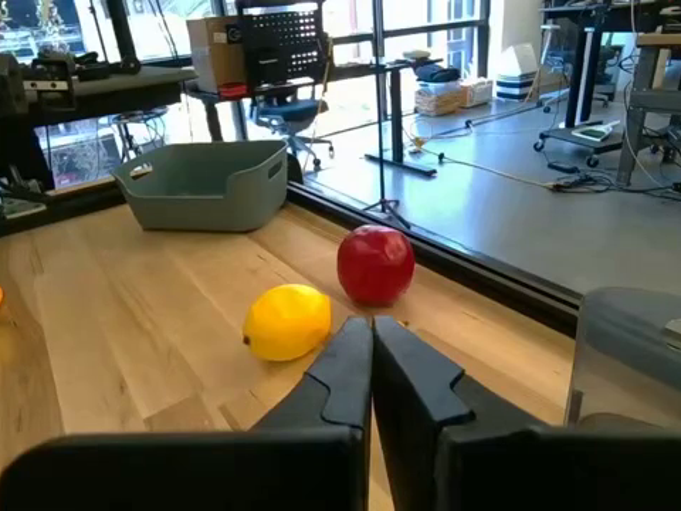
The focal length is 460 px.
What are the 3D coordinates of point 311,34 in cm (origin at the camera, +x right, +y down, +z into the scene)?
(-15.6, -117.8, 243.6)

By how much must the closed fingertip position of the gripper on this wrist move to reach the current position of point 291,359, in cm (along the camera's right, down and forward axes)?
(-4.4, 5.6, 21.7)

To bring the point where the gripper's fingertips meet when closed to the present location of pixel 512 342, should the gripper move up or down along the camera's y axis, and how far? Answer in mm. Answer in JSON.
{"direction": "down", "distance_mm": 45}

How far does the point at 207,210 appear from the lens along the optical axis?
1.739ft

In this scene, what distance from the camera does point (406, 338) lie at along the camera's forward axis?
0.090 meters

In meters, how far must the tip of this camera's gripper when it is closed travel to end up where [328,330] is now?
0.233

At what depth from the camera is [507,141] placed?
397.7cm

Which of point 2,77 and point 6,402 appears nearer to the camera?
point 6,402

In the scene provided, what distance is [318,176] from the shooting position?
3.595 metres

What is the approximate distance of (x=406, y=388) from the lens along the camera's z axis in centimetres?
7.3

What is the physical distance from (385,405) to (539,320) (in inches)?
12.06

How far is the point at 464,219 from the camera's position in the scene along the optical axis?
2.691 m

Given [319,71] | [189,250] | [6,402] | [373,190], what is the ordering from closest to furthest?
1. [6,402]
2. [189,250]
3. [319,71]
4. [373,190]

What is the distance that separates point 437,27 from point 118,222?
4.706 m

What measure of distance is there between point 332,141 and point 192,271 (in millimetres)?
3679

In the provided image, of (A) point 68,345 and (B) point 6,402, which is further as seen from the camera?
(A) point 68,345

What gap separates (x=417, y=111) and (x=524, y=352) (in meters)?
4.768

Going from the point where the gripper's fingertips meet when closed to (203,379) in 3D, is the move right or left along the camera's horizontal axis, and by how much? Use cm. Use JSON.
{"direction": "left", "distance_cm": 10.7}

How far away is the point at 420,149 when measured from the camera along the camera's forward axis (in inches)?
152.69

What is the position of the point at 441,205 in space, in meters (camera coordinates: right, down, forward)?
(0.636, -0.316, 2.890)

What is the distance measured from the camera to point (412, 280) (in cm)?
42.4

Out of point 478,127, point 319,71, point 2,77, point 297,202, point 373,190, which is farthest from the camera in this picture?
point 478,127

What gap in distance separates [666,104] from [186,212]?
3021 millimetres

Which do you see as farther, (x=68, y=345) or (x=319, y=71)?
(x=319, y=71)

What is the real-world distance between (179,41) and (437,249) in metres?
2.991

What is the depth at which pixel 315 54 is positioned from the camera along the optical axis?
2.491 meters

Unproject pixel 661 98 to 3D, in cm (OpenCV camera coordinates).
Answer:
(183.8, -89.7, 262.2)
